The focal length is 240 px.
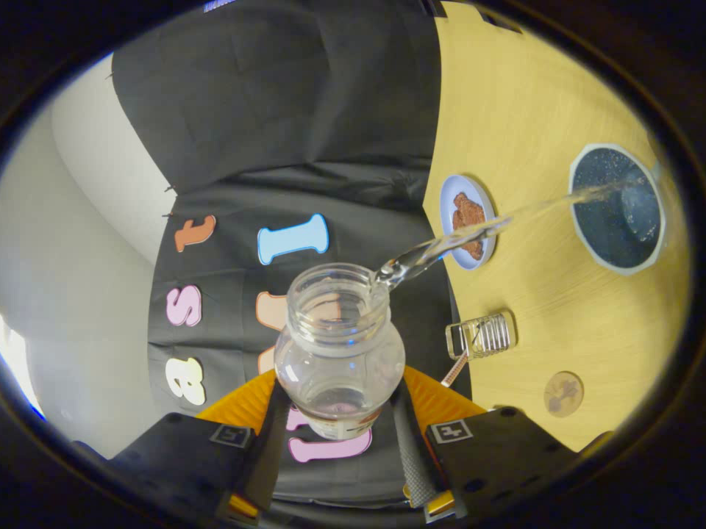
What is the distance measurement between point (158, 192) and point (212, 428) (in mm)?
1738

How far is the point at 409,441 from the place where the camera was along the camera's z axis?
0.065m

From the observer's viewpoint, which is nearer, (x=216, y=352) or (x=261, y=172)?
(x=216, y=352)

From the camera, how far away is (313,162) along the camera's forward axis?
1070 mm

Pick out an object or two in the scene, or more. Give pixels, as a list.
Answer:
- clear bottle (339, 345)
- dark cup (617, 207)
- yellow counter (529, 110)
- coaster (562, 393)
- clear stream (492, 224)

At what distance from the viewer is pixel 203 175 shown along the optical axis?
42.89 inches

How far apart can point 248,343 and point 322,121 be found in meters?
1.055

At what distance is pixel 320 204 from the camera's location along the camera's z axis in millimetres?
957

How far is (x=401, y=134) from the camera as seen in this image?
91.0 centimetres

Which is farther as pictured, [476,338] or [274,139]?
[274,139]

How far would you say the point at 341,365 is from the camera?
8.9cm

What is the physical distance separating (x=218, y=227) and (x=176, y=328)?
1.864ft

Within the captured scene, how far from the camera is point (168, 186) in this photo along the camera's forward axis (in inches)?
43.80

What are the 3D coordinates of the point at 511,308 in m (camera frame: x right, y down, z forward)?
(0.265, 0.081, 0.333)

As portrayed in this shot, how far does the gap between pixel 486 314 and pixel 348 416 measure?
42.4cm

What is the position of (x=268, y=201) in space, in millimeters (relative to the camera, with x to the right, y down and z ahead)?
(-387, -338, 1038)

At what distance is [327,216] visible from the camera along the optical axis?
927 mm

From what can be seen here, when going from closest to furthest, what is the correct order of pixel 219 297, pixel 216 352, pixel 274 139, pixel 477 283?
pixel 477 283
pixel 216 352
pixel 219 297
pixel 274 139
